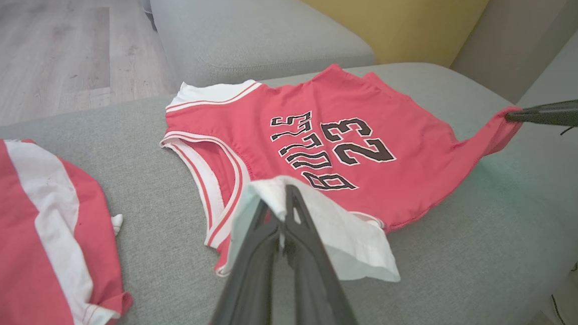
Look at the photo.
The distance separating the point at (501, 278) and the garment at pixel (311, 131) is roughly 27.1 centimeters.
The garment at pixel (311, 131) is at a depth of 32.9 centimeters.
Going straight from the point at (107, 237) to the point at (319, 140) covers 24.9 centimeters.
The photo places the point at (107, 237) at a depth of 20.0 centimeters.
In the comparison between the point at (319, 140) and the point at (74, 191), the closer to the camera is the point at (74, 191).
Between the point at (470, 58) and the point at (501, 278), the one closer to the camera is the point at (501, 278).
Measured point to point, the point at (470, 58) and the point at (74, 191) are 112.6 centimeters apart.
